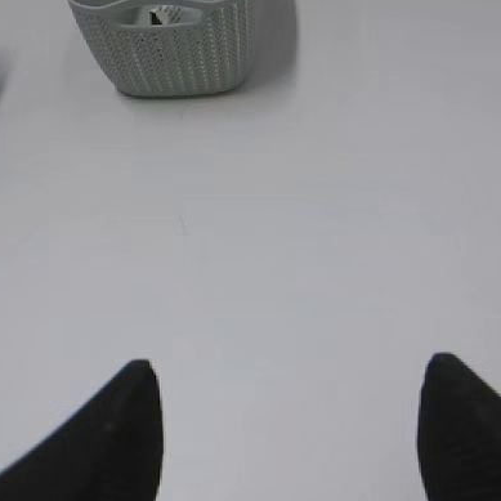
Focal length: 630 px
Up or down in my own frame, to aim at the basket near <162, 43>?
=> up
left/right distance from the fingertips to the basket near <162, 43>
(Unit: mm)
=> 91mm left
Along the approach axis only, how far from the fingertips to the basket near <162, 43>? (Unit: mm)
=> 414mm
